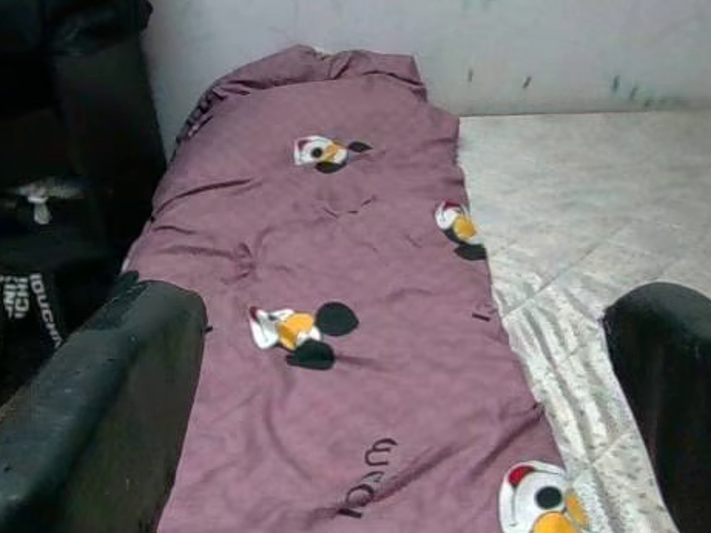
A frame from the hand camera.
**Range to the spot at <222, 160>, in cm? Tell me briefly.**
The spot at <222, 160> lies at roughly 99.9 cm from the camera.

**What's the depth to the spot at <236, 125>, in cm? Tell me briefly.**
Looking through the camera, the spot at <236, 125> is about 107.0 cm away.

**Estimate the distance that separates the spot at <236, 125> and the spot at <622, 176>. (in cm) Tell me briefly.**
From the spot at <236, 125> to the spot at <622, 176> it is 64.8 cm.

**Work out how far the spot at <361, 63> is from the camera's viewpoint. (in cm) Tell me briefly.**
From where the picture was taken, the spot at <361, 63> is about 119.6 cm away.

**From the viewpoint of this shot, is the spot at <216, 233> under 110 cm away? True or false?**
True.

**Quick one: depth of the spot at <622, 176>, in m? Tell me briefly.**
Measured from the camera, the spot at <622, 176> is 1.008 m away.

